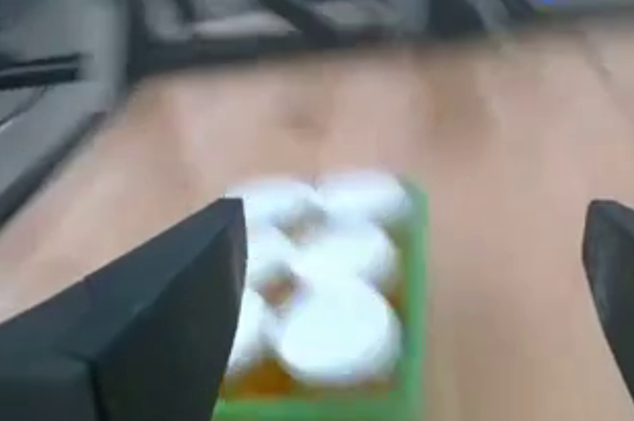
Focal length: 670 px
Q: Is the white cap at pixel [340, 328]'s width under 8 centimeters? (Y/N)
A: Y
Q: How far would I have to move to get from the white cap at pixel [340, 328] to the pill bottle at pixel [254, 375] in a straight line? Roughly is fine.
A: The distance separating the white cap at pixel [340, 328] and the pill bottle at pixel [254, 375] is roughly 3 centimeters.
